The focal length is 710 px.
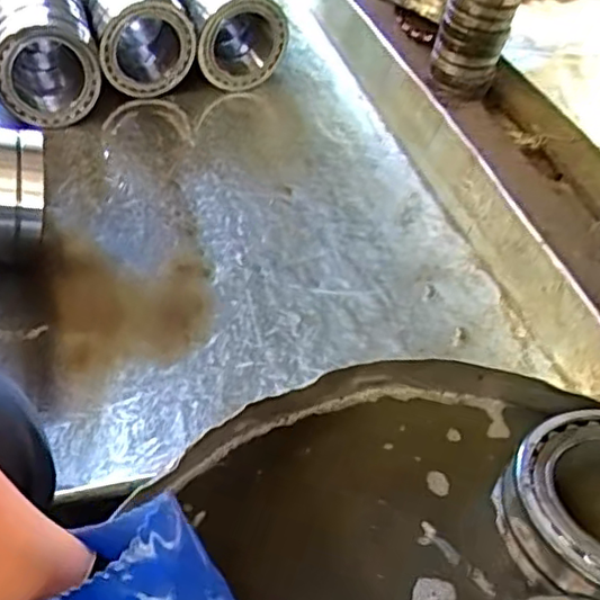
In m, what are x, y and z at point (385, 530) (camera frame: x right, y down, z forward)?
(0.062, 0.168, 0.512)

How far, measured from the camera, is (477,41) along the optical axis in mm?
1249

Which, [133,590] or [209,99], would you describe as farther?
[209,99]

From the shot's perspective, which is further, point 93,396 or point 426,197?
point 426,197

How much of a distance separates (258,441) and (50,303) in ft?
1.468

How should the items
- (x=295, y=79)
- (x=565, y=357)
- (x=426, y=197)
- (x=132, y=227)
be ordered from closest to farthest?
1. (x=565, y=357)
2. (x=132, y=227)
3. (x=426, y=197)
4. (x=295, y=79)

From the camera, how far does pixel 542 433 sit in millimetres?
551

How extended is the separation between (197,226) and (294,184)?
16.4cm

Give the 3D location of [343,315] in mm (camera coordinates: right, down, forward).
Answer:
(55, 22, 936)

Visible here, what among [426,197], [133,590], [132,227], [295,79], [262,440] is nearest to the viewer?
[133,590]

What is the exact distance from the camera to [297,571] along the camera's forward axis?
1.579 feet

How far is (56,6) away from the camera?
1.041m

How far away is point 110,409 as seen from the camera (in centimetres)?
78.0

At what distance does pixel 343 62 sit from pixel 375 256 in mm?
440

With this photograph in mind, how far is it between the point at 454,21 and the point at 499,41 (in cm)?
8.2

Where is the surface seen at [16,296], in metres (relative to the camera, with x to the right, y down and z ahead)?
(-0.363, -0.005, 0.877)

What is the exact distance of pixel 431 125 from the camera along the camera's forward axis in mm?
1103

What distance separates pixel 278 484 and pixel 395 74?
818mm

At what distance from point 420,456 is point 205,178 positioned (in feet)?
2.094

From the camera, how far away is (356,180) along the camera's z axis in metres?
1.126

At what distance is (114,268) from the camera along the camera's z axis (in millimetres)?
919

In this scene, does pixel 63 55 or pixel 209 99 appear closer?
pixel 63 55

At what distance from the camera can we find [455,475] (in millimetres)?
558
